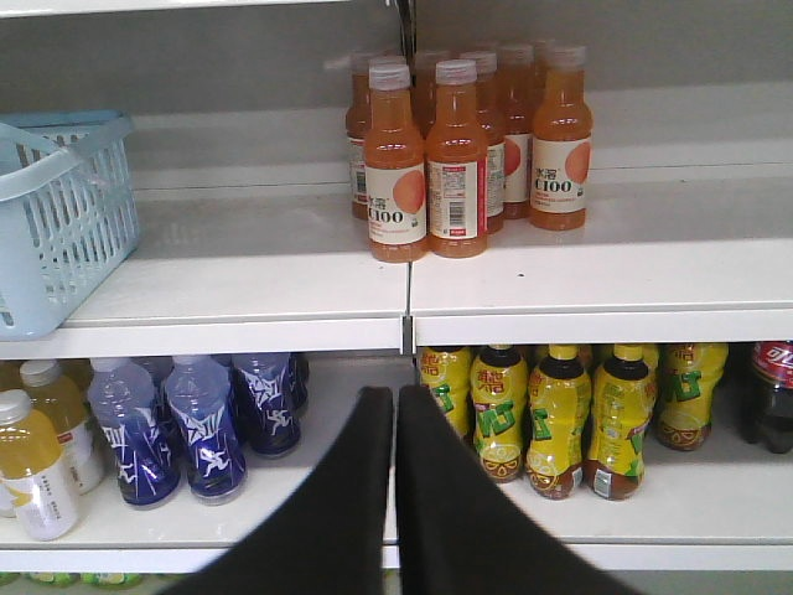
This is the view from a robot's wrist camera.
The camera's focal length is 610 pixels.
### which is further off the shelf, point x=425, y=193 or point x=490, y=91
point x=490, y=91

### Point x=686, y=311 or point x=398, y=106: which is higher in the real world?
point x=398, y=106

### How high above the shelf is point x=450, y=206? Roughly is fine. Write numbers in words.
six centimetres

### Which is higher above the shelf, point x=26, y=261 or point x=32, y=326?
point x=26, y=261

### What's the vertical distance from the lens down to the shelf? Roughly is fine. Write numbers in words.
twenty-nine centimetres

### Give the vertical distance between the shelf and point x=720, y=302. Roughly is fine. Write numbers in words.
zero centimetres

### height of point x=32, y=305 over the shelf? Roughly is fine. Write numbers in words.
four centimetres

